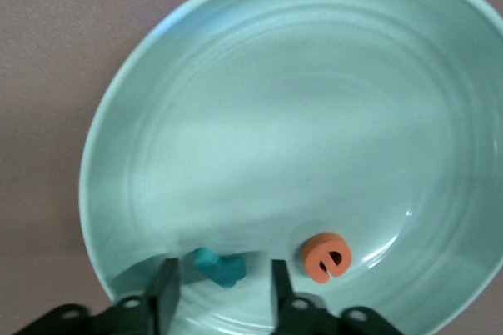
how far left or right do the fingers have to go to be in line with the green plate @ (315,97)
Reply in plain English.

40mm to the right, more or less.

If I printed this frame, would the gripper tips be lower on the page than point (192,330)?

No.

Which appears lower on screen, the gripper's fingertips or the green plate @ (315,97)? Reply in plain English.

In the image, the gripper's fingertips appear lower than the green plate @ (315,97).

